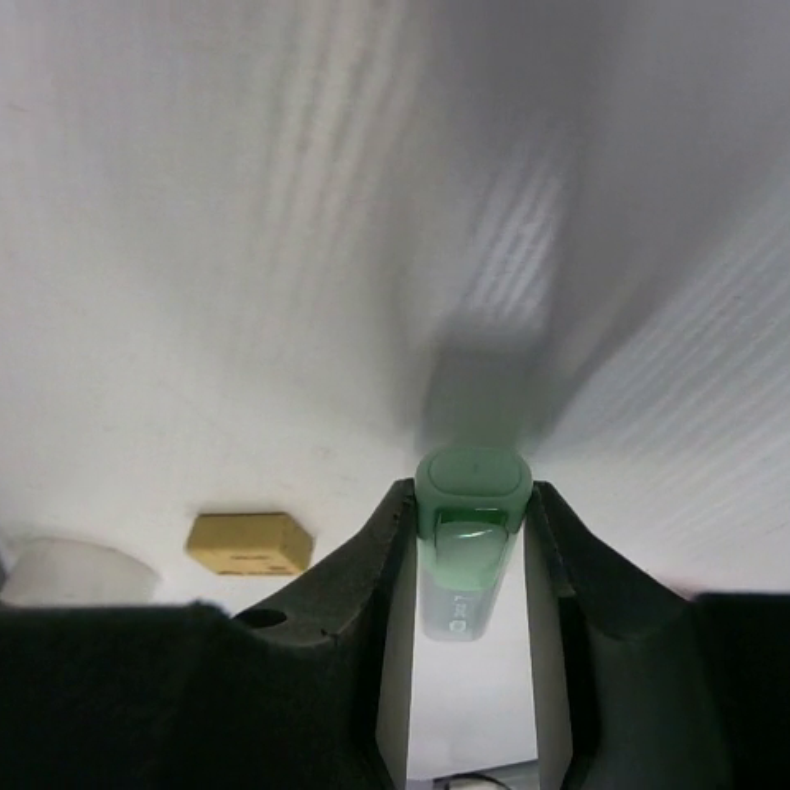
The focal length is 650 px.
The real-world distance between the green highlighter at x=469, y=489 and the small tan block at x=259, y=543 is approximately 4 in.
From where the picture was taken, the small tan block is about 8 in away.
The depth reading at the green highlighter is 5 in.
